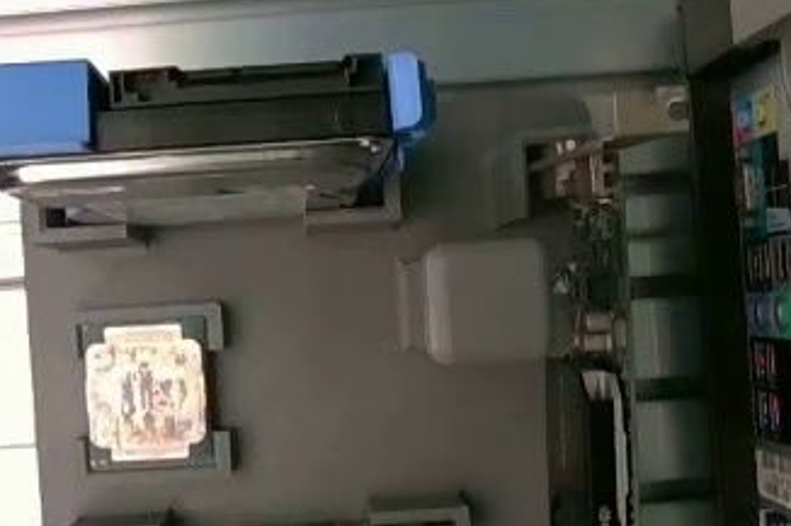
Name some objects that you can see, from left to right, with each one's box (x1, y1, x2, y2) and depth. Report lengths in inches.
1. CPU chip: [85, 322, 209, 463], 13.7 in
2. gray plastic block: [403, 238, 553, 364], 8.8 in

